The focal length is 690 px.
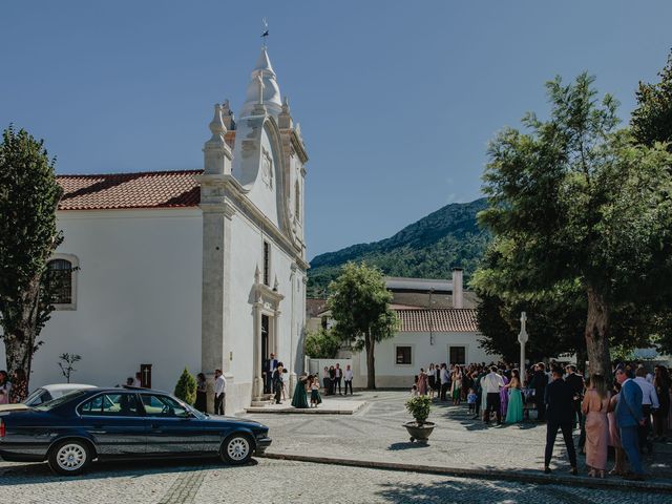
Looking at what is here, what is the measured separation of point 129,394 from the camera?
1163cm

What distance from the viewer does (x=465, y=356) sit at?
4709 cm

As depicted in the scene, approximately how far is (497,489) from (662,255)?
589cm

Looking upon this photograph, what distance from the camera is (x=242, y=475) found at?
11.2 meters

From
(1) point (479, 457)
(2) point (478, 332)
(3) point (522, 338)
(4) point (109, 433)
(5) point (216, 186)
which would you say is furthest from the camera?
(2) point (478, 332)

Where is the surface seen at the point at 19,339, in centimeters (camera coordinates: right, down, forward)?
(-839, 232, 1841)

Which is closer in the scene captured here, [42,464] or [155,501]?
[155,501]

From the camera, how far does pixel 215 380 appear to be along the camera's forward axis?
63.4 feet

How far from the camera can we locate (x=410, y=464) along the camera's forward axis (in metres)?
12.2

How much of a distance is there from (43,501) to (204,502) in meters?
2.08

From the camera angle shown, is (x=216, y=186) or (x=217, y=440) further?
(x=216, y=186)

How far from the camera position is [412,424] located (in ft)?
49.6

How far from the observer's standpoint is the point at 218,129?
20875 millimetres

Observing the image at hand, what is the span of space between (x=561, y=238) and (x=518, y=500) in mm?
5688

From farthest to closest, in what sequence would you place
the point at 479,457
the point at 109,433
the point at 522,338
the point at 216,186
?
the point at 522,338, the point at 216,186, the point at 479,457, the point at 109,433

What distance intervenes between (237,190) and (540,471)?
13.1 meters

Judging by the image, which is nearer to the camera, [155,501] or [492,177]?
[155,501]

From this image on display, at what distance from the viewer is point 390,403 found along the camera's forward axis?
29.8 metres

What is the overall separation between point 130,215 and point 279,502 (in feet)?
44.6

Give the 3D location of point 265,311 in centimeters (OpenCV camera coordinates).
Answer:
(-266, 223, 2608)

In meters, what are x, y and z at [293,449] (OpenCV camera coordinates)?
(-0.85, 3.94, 13.82)

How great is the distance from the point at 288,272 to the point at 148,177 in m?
9.50

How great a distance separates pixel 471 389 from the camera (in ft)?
76.5
